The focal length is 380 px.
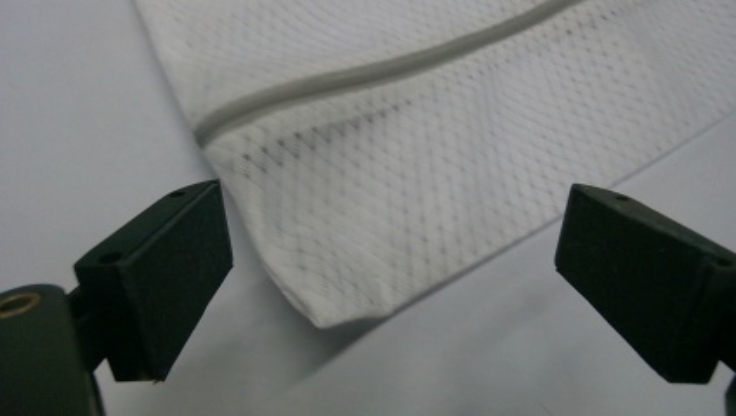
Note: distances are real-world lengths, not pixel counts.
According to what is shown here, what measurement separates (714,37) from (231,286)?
0.860 feet

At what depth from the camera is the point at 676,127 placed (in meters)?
0.17

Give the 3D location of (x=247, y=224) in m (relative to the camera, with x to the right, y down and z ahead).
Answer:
(-0.041, 0.005, 0.127)

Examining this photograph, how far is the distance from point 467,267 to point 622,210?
6.2cm

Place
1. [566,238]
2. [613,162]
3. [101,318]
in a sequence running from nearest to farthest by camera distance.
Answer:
[101,318], [566,238], [613,162]

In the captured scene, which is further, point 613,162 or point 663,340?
point 613,162

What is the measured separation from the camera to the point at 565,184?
15.3cm

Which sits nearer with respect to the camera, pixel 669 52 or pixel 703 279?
pixel 703 279

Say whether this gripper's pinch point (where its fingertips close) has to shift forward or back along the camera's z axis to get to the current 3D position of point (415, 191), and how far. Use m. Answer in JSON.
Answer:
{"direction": "forward", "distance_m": 0.034}

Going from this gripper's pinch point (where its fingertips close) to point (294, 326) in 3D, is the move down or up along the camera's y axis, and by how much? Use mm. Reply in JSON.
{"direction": "down", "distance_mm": 37}

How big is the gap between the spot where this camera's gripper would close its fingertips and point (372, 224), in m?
0.03

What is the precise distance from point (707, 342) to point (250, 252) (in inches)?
4.76

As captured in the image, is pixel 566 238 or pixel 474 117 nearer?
pixel 566 238

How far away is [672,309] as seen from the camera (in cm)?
6.8

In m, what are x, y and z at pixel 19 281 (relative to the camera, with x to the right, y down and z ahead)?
(-0.114, 0.024, 0.122)

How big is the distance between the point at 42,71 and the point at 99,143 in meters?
0.05

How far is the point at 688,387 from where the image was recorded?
0.12m

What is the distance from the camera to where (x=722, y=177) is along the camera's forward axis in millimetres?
160

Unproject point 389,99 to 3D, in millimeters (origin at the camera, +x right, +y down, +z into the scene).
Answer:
(9, -47, 163)

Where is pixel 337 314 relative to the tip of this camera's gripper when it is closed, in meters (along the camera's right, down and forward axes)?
(-0.019, 0.030, 0.000)

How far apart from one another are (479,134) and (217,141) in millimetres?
105

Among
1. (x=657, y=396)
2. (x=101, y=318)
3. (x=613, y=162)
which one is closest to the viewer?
(x=101, y=318)

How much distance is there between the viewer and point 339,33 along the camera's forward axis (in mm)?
180

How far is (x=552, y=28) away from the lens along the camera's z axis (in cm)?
18.9

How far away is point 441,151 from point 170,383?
0.12 meters

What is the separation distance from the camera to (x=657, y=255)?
0.233ft

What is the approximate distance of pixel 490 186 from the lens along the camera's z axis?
150mm
